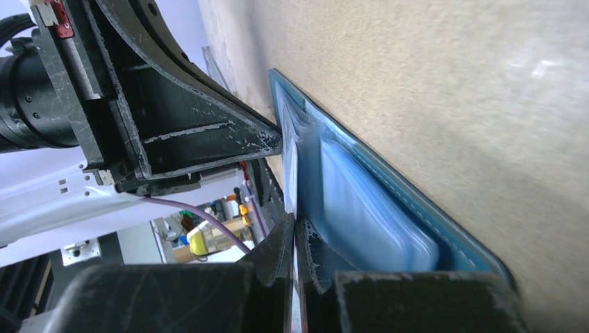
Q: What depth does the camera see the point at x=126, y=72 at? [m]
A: The depth of the point at x=126, y=72 is 0.160 m.
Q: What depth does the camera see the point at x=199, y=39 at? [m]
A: The depth of the point at x=199, y=39 is 0.575 m.
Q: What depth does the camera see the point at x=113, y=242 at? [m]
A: The depth of the point at x=113, y=242 is 1.132 m.
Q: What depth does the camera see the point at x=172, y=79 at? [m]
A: The depth of the point at x=172, y=79 is 0.158 m.
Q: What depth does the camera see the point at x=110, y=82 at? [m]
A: The depth of the point at x=110, y=82 is 0.155 m.
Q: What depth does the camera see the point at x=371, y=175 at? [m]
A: The depth of the point at x=371, y=175 is 0.103 m.
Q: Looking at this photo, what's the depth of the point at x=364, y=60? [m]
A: From the viewpoint of this photo, the point at x=364, y=60 is 0.084 m away.
